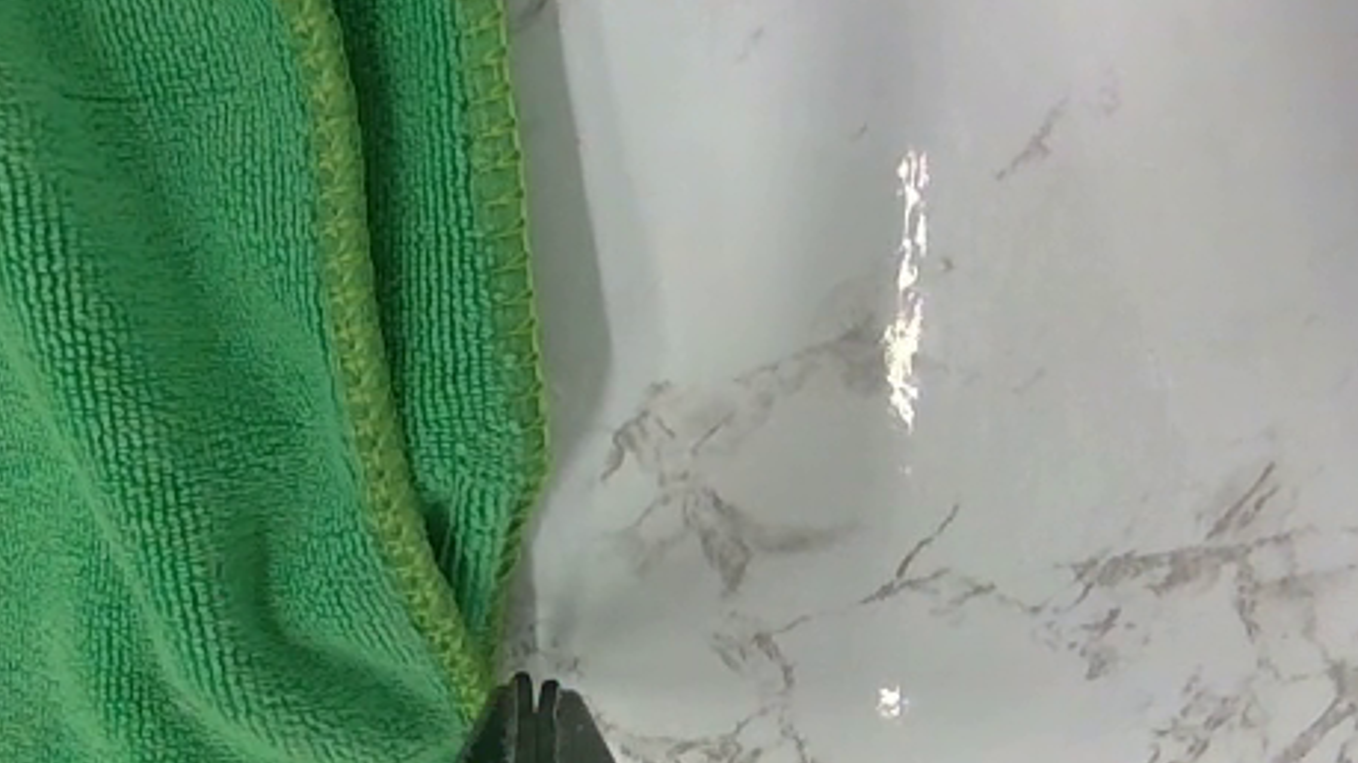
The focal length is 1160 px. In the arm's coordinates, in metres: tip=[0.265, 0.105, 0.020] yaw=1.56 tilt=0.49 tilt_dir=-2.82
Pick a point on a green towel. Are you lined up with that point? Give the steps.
Green towel: at (78, 418)
Where the gripper would land: (551, 673)
Error right in the picture ≈ -0.053 m
Error up in the picture ≈ 0.039 m
Picture right, in the arm's axes = (cos(yaw), sin(yaw)) = (cos(1.56), sin(1.56)) = (0.011, 1.000)
Picture up, in the arm's axes = (-sin(yaw), cos(yaw)) = (-1.000, 0.011)
Move = error right × picture right + error up × picture up = -0.053 × (0.011, 1.000) + 0.039 × (-1.000, 0.011) = (-0.040, -0.053) m
Goal = tip + move = (0.265, 0.105) + (-0.040, -0.053) = (0.225, 0.052) m
Length of the move = √((-0.040)² + (-0.053)²) = 0.066 m
Lined up (within 0.02 m)? 0.066 ≥ 0.02, so no
